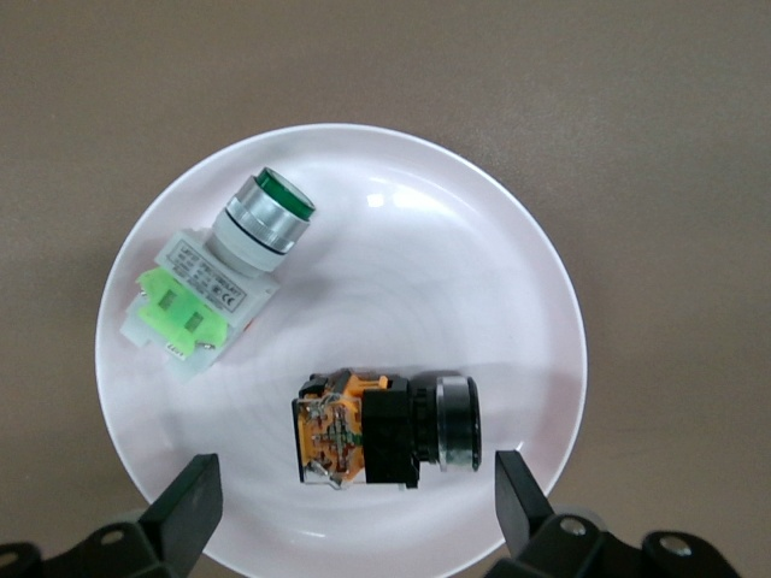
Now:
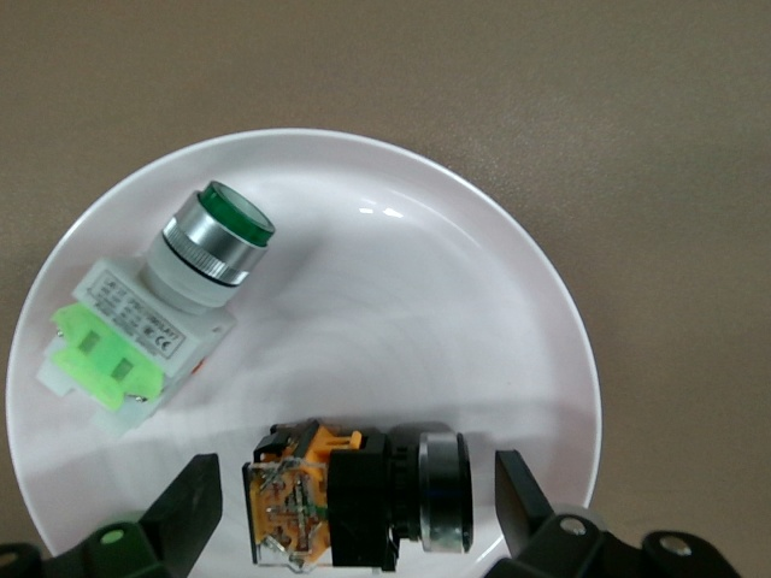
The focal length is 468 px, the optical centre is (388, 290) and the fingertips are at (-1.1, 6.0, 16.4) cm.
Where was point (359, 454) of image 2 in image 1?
[387, 391]
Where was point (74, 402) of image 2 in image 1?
[150, 352]
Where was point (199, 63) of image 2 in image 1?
[248, 69]
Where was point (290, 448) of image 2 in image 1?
[328, 390]
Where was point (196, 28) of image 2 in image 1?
[246, 39]
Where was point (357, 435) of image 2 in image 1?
[384, 378]
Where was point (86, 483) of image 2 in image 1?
[156, 423]
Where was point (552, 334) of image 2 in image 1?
[546, 295]
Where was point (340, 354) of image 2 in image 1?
[368, 313]
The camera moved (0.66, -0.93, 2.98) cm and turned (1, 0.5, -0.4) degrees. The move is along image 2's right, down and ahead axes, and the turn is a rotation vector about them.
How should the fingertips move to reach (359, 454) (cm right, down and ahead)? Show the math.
In image 1: (387, 391)
Lens distortion: small
With the camera's turn undone = (387, 391) rotated by (-1, -0.5, 0.4) degrees = (382, 400)
Parallax in y = 400 - 454 = -54 px
Pixels from centre = 400 - 290 = 110 px
Depth = (focal length * move down - pixels from centre * move ahead) / parallax = (468 * (-0.93) - 110 * 2.98) / (-54) = (-435.24 - 327.8) / (-54) = -763.04 / (-54) = 14.1 cm
Right of the camera = (x - centre x) * depth / focal length = (359 - 388) * 14.1 / 468 = -0.9 cm
Down from the camera = (y - centre y) * depth / focal length = (454 - 290) * 14.1 / 468 = 4.9 cm
Offset = (right, down, depth) - fingertips = (-0.9, 4.9, 14.1) - (-1.1, 6.0, 16.4) = (0.2, -1.1, -2.3) cm
Between the fingers? maybe
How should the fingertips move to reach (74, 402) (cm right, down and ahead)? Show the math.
In image 1: (150, 352)
Lens distortion: small
With the camera's turn undone = (150, 352) rotated by (-1, -0.5, 0.4) degrees = (144, 359)
Parallax in x = 144 - 74 = 70 px
Pixels from centre = 144 - 388 = -244 px
Depth = (focal length * move right - pixels from centre * move ahead) / parallax = (468 * 0.66 - (-244) * 2.98) / 70 = (308.88 - (-727.12)) / 70 = 1036 / 70 = 14.8 cm
Right of the camera = (x - centre x) * depth / focal length = (74 - 388) * 14.8 / 468 = -9.9 cm
Down from the camera = (y - centre y) * depth / focal length = (402 - 290) * 14.8 / 468 = 3.5 cm
Offset = (right, down, depth) - fingertips = (-9.9, 3.5, 14.8) - (-1.1, 6.0, 16.4) = (-8.8, -2.5, -1.6) cm
Between the fingers? no
